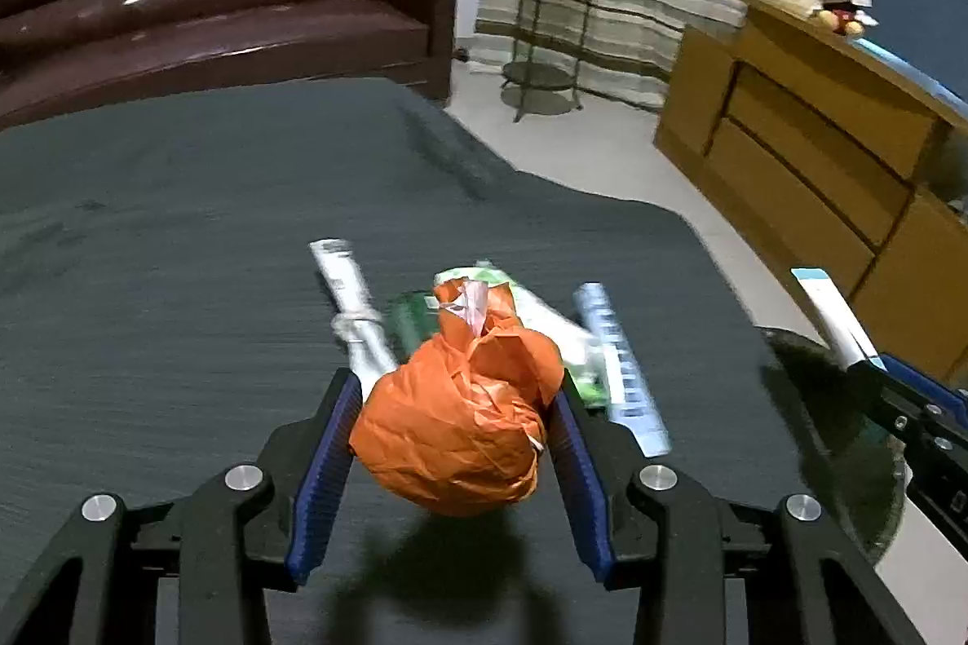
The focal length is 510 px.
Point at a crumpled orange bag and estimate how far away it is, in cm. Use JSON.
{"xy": [458, 434], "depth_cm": 9.3}
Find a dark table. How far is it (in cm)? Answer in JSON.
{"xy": [87, 303], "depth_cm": 21.2}
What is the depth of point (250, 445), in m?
0.172
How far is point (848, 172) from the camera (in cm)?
89.2
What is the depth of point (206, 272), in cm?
23.9
